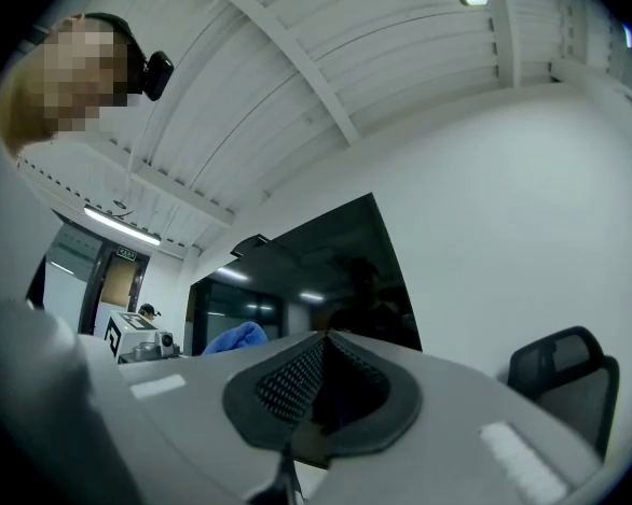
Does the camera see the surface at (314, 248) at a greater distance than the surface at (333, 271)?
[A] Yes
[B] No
A

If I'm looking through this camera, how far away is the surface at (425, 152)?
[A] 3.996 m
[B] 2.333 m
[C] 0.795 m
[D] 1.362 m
C

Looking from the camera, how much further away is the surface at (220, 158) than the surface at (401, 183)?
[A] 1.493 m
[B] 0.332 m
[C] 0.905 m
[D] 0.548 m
D

